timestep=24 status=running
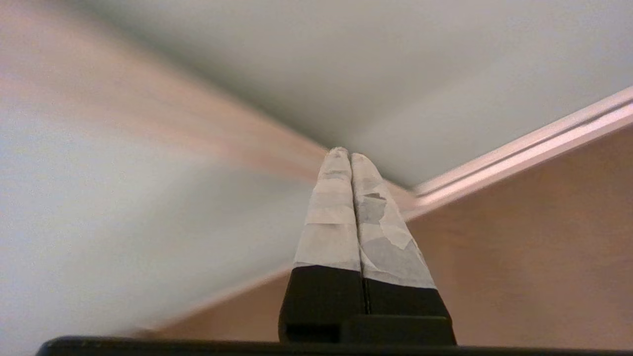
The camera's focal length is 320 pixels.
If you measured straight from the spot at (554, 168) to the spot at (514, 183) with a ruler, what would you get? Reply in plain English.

Straight line: 82 millimeters.

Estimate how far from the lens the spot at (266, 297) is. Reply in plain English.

895 millimeters.

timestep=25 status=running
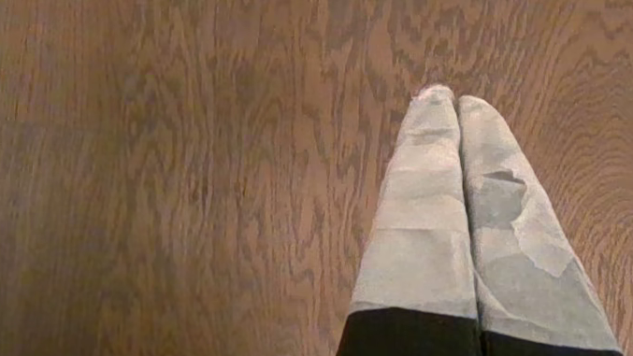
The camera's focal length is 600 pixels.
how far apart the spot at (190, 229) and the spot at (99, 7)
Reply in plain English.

Approximately 241 millimeters.

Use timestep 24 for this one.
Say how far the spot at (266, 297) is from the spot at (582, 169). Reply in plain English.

approx 821 millimeters

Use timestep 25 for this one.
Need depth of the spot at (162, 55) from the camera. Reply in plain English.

About 620 millimeters.

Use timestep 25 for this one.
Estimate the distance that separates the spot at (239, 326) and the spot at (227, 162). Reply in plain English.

About 163 millimeters.

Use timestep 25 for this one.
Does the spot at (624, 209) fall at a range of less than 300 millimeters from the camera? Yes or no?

No.

